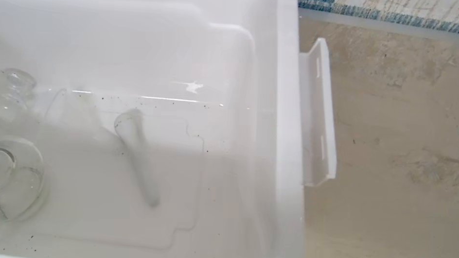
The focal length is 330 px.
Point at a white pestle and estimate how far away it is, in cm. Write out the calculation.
Location: (136, 153)
Edges: (126, 111), (145, 202)
Apparent span = sqrt((145 - 126)^2 + (202 - 111)^2) = 93 px
True span: about 10.3 cm
Depth = focal length * true span / apparent span = 330 * 10.3 / 93 = 36.5 cm
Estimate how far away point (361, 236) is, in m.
0.31
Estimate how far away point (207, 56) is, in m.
0.32
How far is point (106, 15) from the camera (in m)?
0.30
